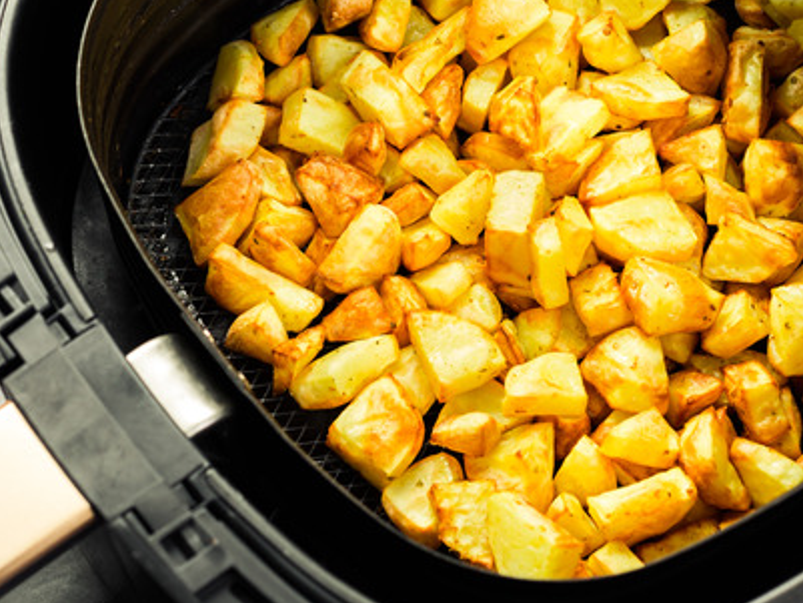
> Next: overall length of the diced potato at column 259, row 289. In mm, please. No need to be exact.
33mm
> How much distance separates the camera from the diced potato at column 259, row 289, in mm? No need to be exact.
486mm
